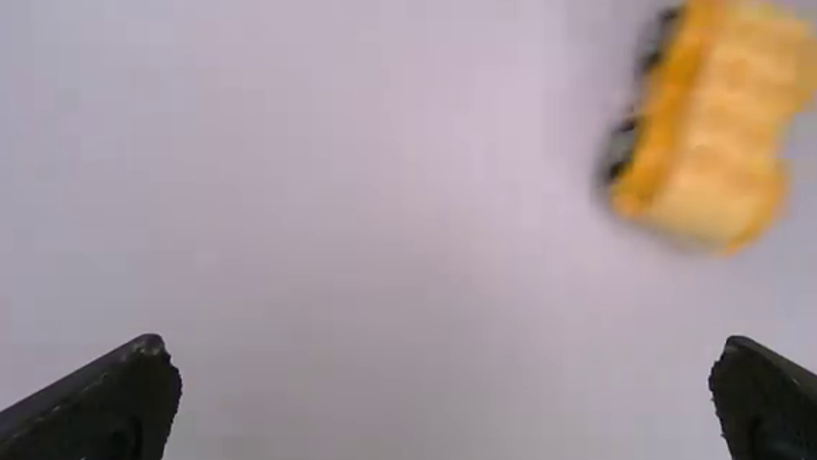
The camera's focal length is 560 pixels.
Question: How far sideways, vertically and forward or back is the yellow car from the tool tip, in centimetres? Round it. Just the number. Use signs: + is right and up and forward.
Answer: (11, 1, 14)

